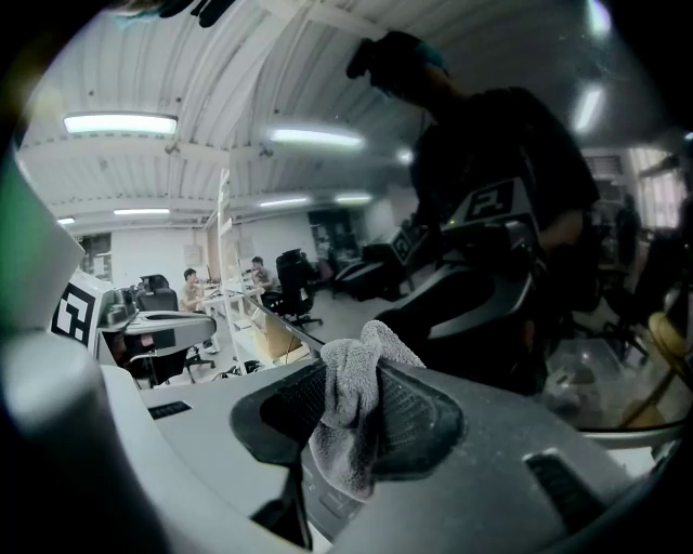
The surface at (212, 343) farther than the surface at (295, 358) by, in m? Roughly is fine. Just the number. -> 1.3
How distant is the surface at (212, 343) from the surface at (295, 358), in m? Roughly is fine. Just the number. -> 2.5
